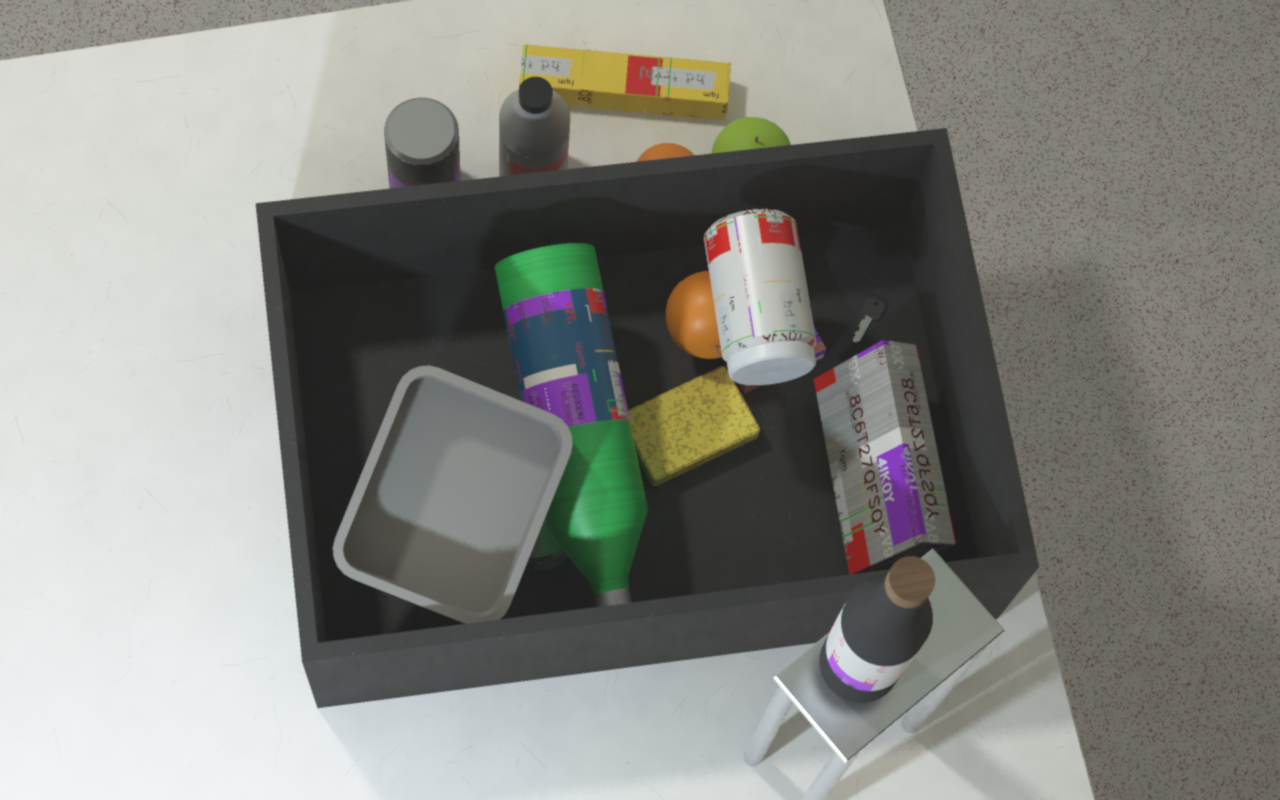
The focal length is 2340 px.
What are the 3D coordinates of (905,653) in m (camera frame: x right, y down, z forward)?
(0.179, 0.171, 1.578)

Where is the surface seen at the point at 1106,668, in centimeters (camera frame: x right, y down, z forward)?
(54.2, 31.2, 272.0)

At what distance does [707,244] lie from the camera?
2014mm

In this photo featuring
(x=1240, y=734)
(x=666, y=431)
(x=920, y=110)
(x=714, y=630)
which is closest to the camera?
(x=714, y=630)

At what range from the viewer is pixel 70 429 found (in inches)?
81.82

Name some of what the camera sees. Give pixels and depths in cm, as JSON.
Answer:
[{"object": "bottle", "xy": [879, 631], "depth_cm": 155.9}]

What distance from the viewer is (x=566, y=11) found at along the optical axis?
7.379ft

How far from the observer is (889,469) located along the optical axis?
79.48 inches

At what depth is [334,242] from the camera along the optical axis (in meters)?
2.04

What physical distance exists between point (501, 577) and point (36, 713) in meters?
0.42

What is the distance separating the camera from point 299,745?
1995 millimetres

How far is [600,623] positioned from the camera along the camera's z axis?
6.139 ft

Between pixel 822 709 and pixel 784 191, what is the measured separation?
558 millimetres

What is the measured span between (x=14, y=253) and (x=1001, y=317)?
1249mm

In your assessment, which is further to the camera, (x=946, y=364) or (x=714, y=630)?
(x=946, y=364)

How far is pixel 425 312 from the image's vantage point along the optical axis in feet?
7.00

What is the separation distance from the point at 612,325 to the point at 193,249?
0.39 metres

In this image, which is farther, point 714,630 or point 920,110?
point 920,110
